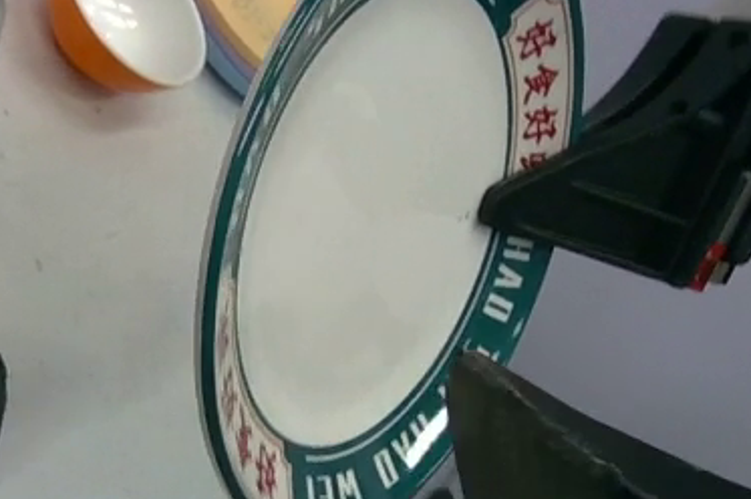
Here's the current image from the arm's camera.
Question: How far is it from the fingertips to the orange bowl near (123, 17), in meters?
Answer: 0.446 meters

